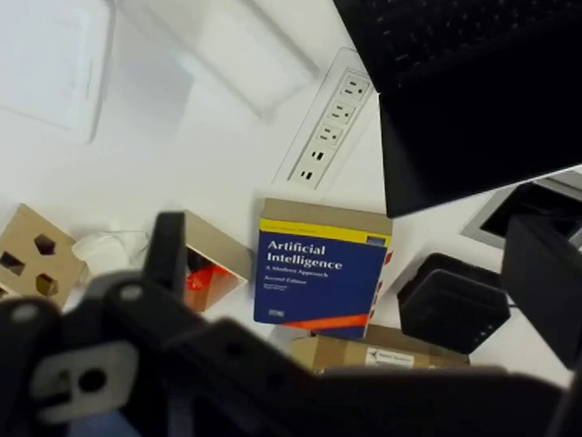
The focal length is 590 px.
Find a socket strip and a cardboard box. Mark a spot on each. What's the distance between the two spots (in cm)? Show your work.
Socket strip: pixel (324, 126), depth ~ 75.9 cm
Cardboard box: pixel (385, 353), depth ~ 91.7 cm
Offset in the image plane ~ 35.9 cm
Depth offset = 91.7 - 75.9 = 15.8 cm
Total distance = sqrt(offset in the image plane**2 + depth offset**2) = sqrt(35.9**2 + 15.8**2) = 39.2 cm
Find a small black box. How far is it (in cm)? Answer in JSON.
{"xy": [453, 303], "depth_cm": 85.4}
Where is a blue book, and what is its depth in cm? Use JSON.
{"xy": [320, 289], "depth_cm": 87.0}
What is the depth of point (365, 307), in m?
0.877
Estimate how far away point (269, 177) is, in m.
0.826
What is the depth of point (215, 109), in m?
0.769
